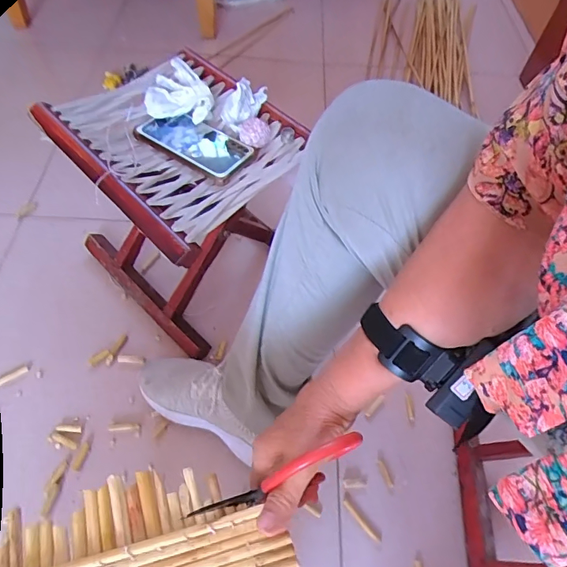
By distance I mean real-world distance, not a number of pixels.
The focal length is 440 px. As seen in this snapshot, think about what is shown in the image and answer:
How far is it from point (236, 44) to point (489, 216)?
3.737 ft

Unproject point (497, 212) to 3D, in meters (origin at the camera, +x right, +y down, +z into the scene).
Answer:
(0.143, -0.047, 0.296)

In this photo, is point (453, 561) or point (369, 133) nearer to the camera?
point (369, 133)

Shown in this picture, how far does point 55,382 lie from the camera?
695mm

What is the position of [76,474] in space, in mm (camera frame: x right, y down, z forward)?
(-291, 267, 620)

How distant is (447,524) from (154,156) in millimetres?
646

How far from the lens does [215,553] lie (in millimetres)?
317

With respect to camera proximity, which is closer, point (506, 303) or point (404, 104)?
point (506, 303)

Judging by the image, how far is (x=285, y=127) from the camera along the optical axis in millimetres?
603

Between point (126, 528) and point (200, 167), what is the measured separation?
41.0 centimetres

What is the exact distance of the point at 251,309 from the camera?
1.790 ft

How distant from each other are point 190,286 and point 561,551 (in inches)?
24.10

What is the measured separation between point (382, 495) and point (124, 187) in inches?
21.79

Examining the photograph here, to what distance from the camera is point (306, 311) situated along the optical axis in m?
0.47

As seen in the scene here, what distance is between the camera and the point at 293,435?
0.34 metres

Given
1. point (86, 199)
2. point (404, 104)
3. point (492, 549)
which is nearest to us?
point (404, 104)

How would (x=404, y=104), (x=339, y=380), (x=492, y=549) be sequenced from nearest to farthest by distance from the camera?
(x=339, y=380), (x=404, y=104), (x=492, y=549)

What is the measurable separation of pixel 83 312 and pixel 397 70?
3.478ft

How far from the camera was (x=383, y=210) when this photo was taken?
1.232 feet

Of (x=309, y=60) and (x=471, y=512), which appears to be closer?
(x=471, y=512)

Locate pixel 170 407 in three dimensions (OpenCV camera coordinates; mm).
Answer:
(-164, 181, 644)

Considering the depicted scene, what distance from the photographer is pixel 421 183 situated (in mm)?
359

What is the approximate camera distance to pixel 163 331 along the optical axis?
75.4 centimetres
